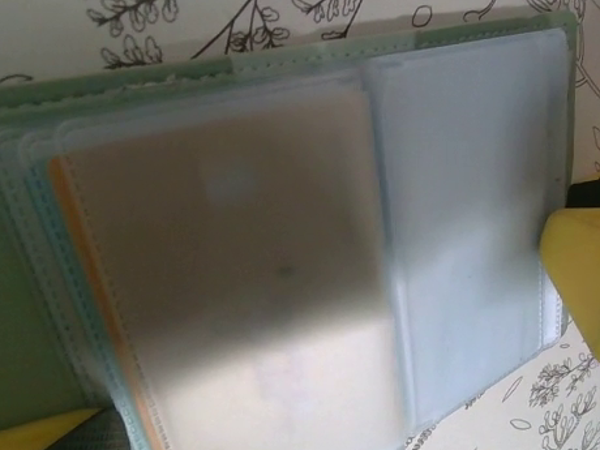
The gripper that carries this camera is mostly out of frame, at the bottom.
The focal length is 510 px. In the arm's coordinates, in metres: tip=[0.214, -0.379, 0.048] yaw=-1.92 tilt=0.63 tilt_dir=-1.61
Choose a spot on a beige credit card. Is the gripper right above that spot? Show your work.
Beige credit card: at (238, 308)
Going straight down, the gripper lands at: (307, 375)
Offset right in the picture ~ -0.014 m
Offset up in the picture ~ 0.019 m
Picture right, in the arm's axes = (cos(yaw), sin(yaw)) = (cos(-1.92), sin(-1.92)) = (-0.342, -0.940)
Picture up, in the arm's axes = (-sin(yaw), cos(yaw)) = (0.940, -0.342)
Move = offset right * picture right + offset up * picture up = -0.014 * (-0.342, -0.940) + 0.019 * (0.940, -0.342) = (0.023, 0.007) m
Goal = tip + move = (0.214, -0.379) + (0.023, 0.007) = (0.237, -0.372) m
Length of the move = sqrt(0.023**2 + 0.007**2) = 0.024 m
Lined up (within 0.02 m)? 0.024 >= 0.02, so no
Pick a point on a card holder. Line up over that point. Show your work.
Card holder: at (472, 166)
Going straight down, the gripper lands at: (307, 375)
Offset right in the picture ~ 0.049 m
Offset up in the picture ~ 0.042 m
Picture right, in the arm's axes = (cos(yaw), sin(yaw)) = (cos(-1.92), sin(-1.92)) = (-0.342, -0.940)
Picture up, in the arm's axes = (-sin(yaw), cos(yaw)) = (0.940, -0.342)
Move = offset right * picture right + offset up * picture up = 0.049 * (-0.342, -0.940) + 0.042 * (0.940, -0.342) = (0.023, -0.060) m
Goal = tip + move = (0.214, -0.379) + (0.023, -0.060) = (0.237, -0.439) m
Length of the move = sqrt(0.023**2 + (-0.060)**2) = 0.064 m
Lined up before moving (within 0.02 m)? 0.064 >= 0.02, so no
